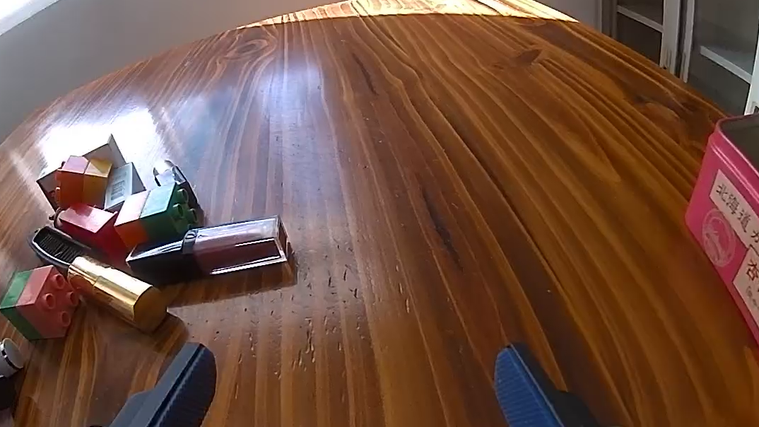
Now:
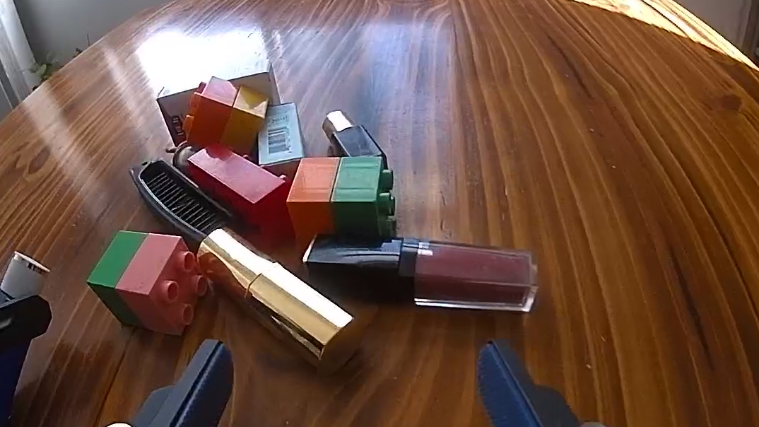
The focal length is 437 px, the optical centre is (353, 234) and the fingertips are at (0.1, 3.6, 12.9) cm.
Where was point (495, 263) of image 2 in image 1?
[249, 229]
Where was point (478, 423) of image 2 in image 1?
[245, 342]
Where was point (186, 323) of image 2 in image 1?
[65, 325]
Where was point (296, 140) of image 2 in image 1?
[129, 187]
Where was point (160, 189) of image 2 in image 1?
[47, 245]
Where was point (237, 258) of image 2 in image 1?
[87, 270]
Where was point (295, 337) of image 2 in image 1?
[121, 311]
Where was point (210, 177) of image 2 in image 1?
[74, 225]
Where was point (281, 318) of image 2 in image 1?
[112, 301]
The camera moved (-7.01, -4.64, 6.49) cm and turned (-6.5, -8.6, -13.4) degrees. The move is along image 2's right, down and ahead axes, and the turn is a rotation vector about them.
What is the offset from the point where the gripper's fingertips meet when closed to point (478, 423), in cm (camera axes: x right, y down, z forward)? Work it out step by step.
Match in image 1: (245, 342)
Lens distortion: too large to triangulate
Depth ≈ 13.6 cm
Right of the camera ≈ 4.3 cm
Down from the camera ≈ 6.5 cm
From the fingertips = (right, down, depth) - fingertips = (4.3, 6.5, 13.6) - (0.1, 3.6, 12.9) = (4.2, 2.9, 0.7) cm
Would closing now pinch that exact spot? no
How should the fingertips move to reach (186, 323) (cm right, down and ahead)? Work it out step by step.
Match in image 1: (65, 325)
Lens distortion: noticeable, but triangulation still works here
Without the rotation = (65, 325) rotated by (6.5, 8.6, 13.4) degrees = (146, 214)
Disparity in y = 214 - 323 = -109 px
Pixels from centre = 214 - 234 = -20 px
Depth = (focal length · move down - pixels from centre · move ahead) / disparity = (437 · (-4.64) - (-20) · 6.49) / (-109) = (-2027.68 - (-129.8)) / (-109) = -1897.88 / (-109) = 17.4 cm
Right of the camera ≈ -7.1 cm
Down from the camera ≈ 3.8 cm
From the fingertips = (right, down, depth) - fingertips = (-7.1, 3.8, 17.4) - (0.1, 3.6, 12.9) = (-7.2, 0.2, 4.5) cm
Would closing now pinch that exact spot? no
